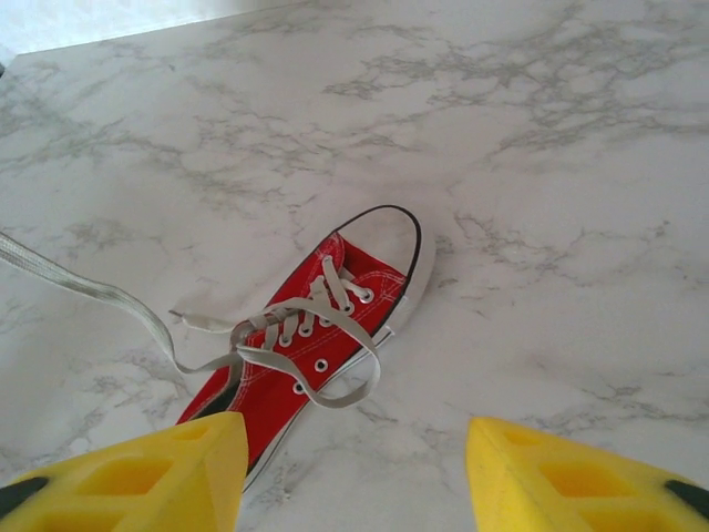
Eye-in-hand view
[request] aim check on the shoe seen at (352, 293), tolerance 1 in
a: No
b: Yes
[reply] a
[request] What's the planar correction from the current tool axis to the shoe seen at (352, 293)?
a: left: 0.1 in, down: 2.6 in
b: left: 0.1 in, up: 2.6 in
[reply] a
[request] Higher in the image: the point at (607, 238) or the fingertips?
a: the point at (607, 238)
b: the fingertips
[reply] a
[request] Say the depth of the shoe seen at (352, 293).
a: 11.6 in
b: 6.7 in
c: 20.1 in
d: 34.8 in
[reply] a
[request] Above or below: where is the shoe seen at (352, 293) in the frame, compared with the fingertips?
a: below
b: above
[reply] b
